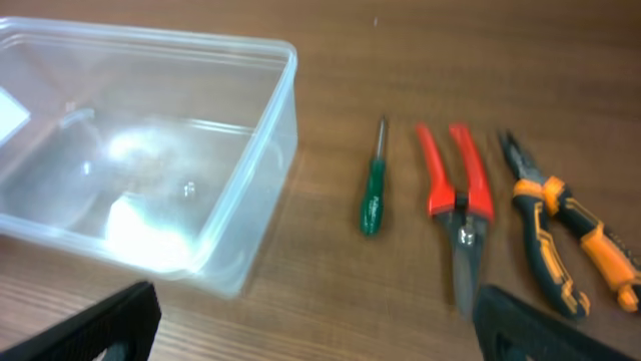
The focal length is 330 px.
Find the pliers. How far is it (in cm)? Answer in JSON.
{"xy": [464, 211], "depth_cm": 25.5}
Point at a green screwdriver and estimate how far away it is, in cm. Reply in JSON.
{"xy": [373, 200], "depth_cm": 26.3}
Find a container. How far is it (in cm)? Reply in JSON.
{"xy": [147, 113], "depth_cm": 35.9}
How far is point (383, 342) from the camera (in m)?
0.219
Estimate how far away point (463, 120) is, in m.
0.322
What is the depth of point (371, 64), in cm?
38.1
